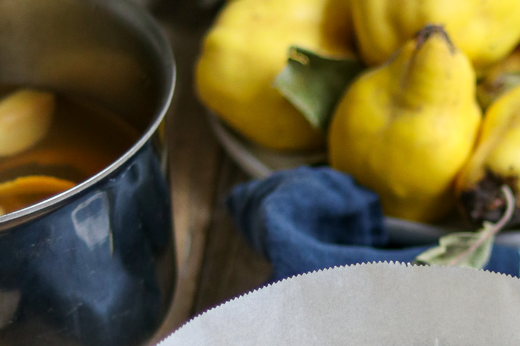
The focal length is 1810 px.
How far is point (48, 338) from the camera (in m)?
0.69
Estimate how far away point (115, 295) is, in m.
0.70
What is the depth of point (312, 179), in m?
0.77
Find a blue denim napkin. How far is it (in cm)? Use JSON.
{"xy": [360, 236], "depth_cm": 77.6}
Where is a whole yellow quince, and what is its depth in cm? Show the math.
Location: (410, 125)
Edges: (387, 212), (436, 27)
Span in pixels = sqrt((436 - 387)**2 + (212 - 27)**2) = 191 px
Actual span ~ 8.0 cm
Depth = focal length * actual span / span in pixels = 1810 * 8.0 / 191 = 75.8 cm
